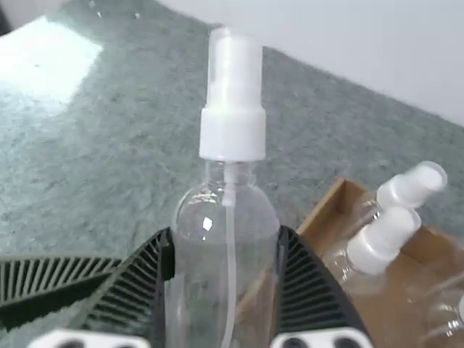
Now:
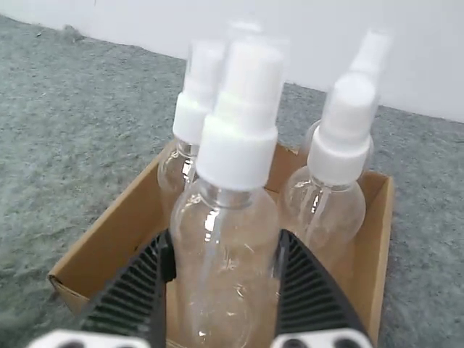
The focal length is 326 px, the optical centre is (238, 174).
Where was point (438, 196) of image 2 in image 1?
out of view
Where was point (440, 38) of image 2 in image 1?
out of view
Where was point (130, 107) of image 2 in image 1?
[273, 128]
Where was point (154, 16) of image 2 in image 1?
[301, 26]
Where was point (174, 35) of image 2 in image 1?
[317, 47]
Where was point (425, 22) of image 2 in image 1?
out of view
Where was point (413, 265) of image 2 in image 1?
out of view
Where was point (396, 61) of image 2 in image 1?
out of view
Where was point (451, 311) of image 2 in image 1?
out of view
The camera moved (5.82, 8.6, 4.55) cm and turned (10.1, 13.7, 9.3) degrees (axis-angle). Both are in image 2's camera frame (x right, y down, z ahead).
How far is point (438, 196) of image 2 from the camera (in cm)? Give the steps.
Same point in image 1: out of view, so can't triangulate
Estimated depth: about 27.7 cm
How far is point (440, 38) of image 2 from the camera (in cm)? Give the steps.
Same point in image 1: out of view, so can't triangulate
Estimated depth: about 33.1 cm
